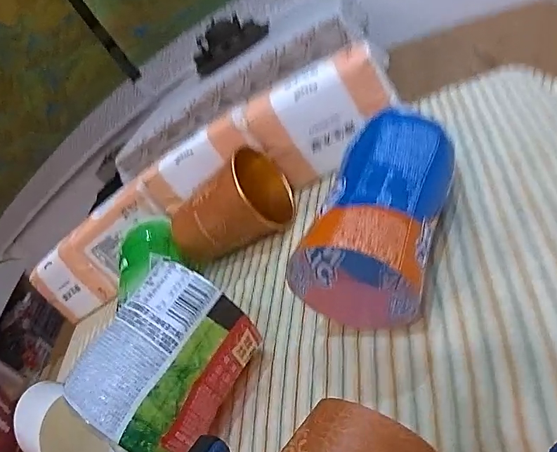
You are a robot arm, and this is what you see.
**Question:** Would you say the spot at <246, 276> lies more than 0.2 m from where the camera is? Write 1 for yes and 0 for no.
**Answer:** 1

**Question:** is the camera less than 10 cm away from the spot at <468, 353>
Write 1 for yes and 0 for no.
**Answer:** 0

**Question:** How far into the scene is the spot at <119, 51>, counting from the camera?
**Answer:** 169.3 cm.

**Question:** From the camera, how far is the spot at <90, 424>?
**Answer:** 18.5 cm.

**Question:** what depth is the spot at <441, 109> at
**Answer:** 34.7 cm.

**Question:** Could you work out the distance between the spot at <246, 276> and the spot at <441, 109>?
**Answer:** 21.4 cm.

